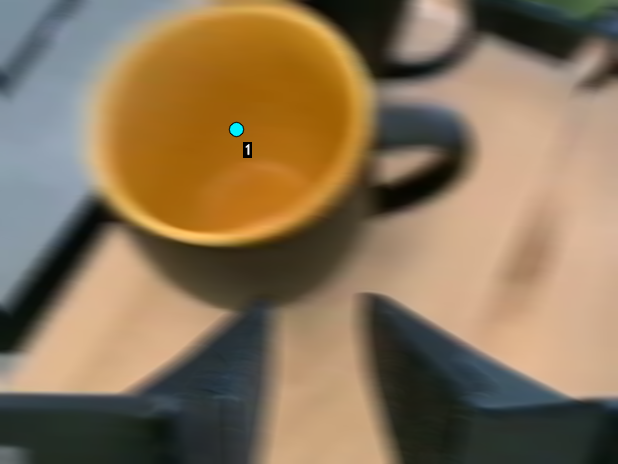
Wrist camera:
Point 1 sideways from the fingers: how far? 2.8 centimetres left
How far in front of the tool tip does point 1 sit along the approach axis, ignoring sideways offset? Approx. 8.2 centimetres
